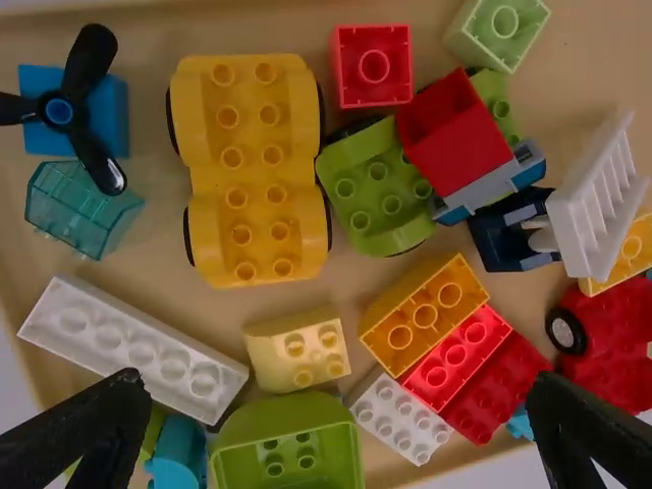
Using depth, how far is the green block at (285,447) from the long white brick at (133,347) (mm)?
91
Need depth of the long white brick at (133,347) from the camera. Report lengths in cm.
18
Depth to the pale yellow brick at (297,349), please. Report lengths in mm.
194
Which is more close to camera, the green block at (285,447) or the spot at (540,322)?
green block at (285,447)
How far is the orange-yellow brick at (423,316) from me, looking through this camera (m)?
0.20
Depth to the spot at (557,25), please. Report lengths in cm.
20
